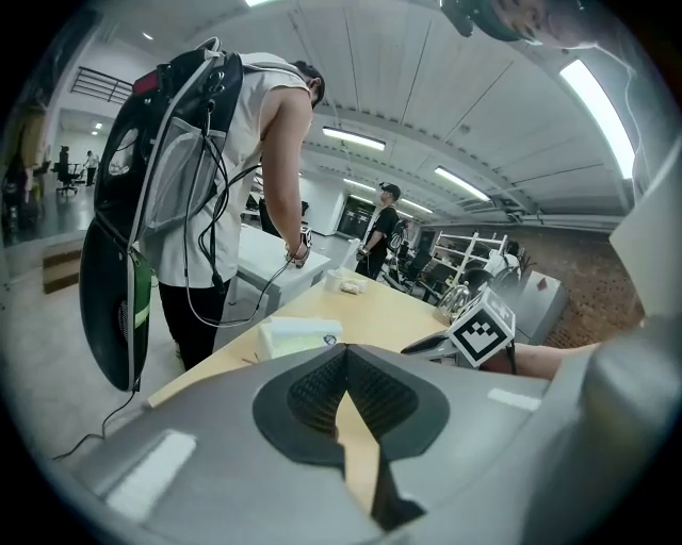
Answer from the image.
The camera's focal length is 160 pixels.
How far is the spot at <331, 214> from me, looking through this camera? 508.8 centimeters from the camera.
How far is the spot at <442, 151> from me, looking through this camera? 197.0 centimeters from the camera.
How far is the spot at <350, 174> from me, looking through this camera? 467.3 centimeters from the camera.
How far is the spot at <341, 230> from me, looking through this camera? 519.0 centimeters from the camera.
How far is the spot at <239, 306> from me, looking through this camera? 142.7 centimeters from the camera.
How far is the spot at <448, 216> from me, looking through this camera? 446.1 centimeters from the camera.
